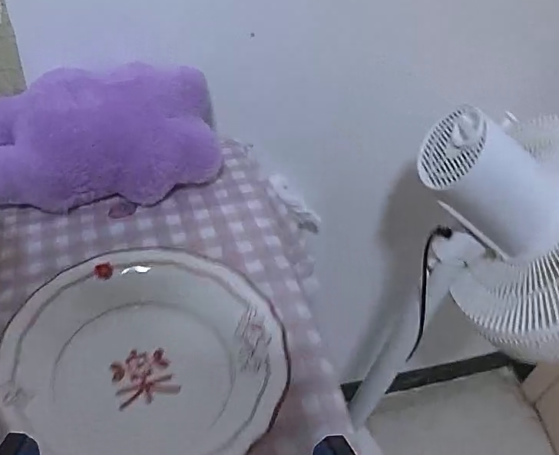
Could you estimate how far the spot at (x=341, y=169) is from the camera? 58.5 cm.
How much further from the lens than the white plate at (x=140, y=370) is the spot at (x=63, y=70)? 10.4 cm.
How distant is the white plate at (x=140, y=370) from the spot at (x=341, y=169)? 38.7 cm.
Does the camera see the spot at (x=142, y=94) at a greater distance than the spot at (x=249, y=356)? Yes.
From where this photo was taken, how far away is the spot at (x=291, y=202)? 57.2 cm.
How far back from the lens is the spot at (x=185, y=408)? 25.7 cm.
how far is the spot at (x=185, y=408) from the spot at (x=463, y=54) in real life 50.1 cm.
